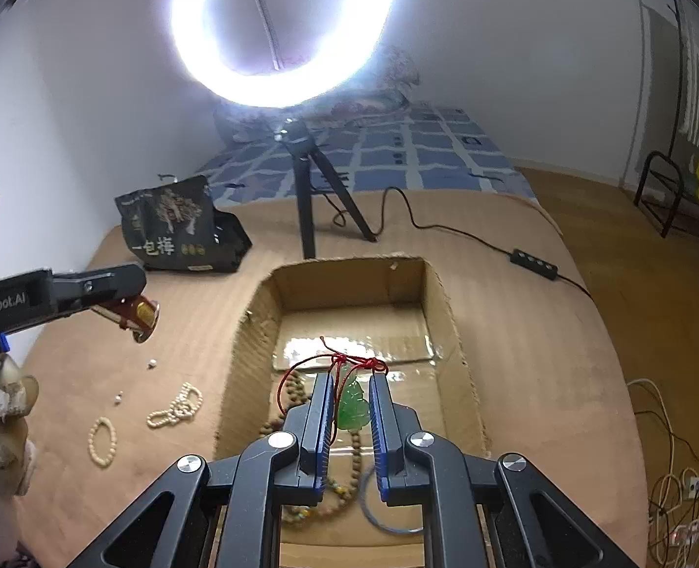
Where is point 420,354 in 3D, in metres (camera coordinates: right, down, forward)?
(0.067, 0.066, 0.274)

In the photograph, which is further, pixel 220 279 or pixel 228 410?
pixel 220 279

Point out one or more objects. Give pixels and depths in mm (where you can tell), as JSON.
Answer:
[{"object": "watch", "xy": [139, 317], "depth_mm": 142}, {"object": "box", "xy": [254, 322], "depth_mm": 270}, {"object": "brown bead necklace", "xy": [303, 508]}, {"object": "green carved pendant", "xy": [353, 410], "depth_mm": 110}, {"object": "cable switch", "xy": [534, 263]}, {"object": "blue bangle", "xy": [382, 520]}]

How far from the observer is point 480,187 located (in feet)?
1.805

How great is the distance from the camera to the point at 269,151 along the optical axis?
89.7 cm

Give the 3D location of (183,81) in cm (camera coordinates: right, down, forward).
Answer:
(-58.1, -73.1, 76.9)

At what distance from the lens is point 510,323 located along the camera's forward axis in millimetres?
295

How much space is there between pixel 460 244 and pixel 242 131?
1.012 meters

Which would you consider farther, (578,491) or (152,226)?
(152,226)

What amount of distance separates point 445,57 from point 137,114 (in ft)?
4.272

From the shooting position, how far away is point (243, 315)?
0.257 metres

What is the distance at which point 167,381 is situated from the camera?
0.940 feet

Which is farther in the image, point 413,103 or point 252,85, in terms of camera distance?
point 413,103

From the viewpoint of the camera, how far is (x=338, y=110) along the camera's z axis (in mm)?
966

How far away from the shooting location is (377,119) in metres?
0.983

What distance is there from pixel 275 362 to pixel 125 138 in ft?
2.658

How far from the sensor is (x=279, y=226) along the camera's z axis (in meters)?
0.494

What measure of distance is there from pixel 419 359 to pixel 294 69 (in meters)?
0.320
